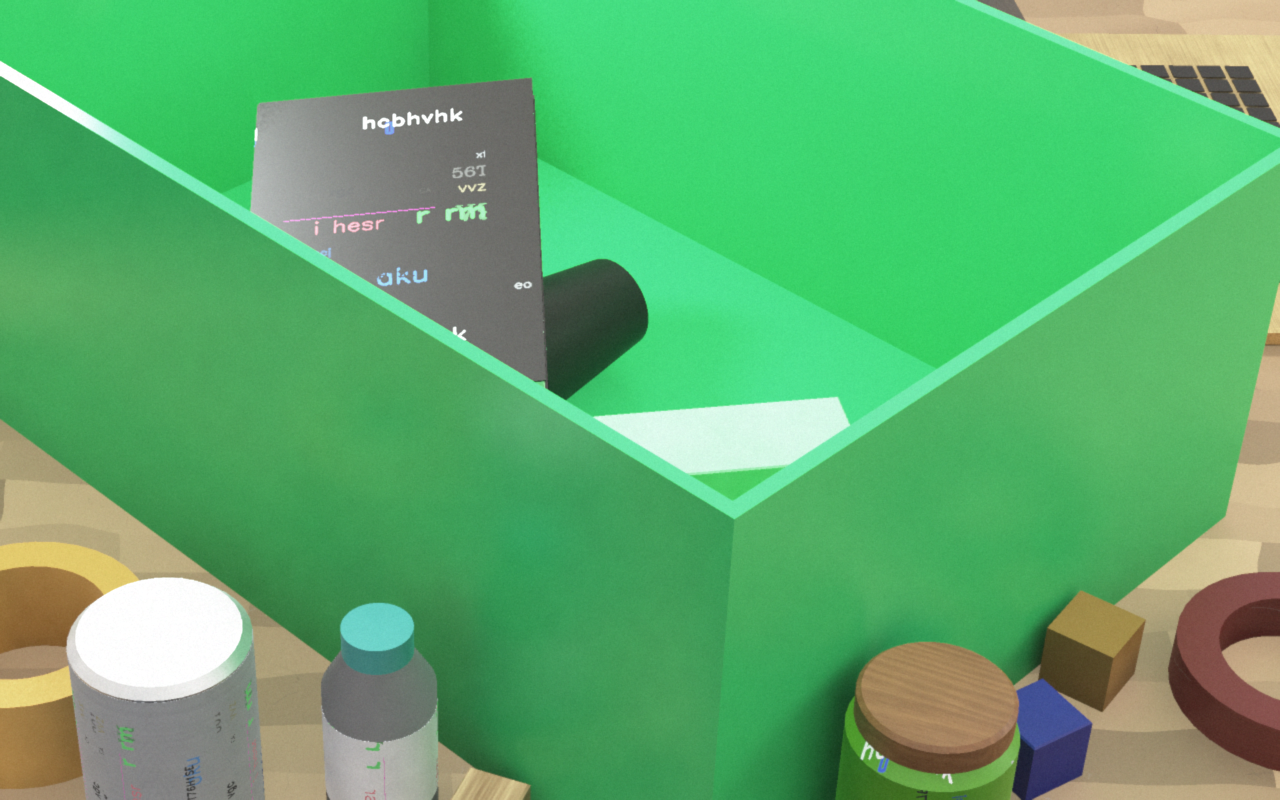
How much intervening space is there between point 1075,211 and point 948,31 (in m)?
0.112

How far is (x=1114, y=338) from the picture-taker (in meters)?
1.052

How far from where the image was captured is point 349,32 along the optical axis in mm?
1480

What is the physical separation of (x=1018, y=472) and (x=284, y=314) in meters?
0.320

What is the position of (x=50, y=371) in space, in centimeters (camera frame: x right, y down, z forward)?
(-29.3, -1.4, 121.0)

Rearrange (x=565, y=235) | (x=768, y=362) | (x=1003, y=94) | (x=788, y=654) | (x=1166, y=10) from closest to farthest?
(x=788, y=654) < (x=1003, y=94) < (x=768, y=362) < (x=565, y=235) < (x=1166, y=10)

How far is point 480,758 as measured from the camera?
1072mm

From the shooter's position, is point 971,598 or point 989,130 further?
point 989,130

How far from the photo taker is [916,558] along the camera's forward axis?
100.1cm

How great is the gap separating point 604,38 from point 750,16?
0.122 m

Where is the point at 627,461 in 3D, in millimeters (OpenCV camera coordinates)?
(-5, 23, 907)

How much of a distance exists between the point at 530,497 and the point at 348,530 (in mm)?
140

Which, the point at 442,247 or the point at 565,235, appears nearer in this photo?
the point at 442,247

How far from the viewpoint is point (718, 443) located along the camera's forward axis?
45.21 inches

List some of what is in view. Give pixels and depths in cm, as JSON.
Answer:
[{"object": "jar", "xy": [930, 727], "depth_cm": 95.9}, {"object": "bottle", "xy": [379, 711], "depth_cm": 99.6}]

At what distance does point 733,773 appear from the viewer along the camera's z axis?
37.92 inches

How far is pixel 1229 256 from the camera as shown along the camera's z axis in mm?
1106

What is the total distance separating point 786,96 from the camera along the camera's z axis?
1.334m
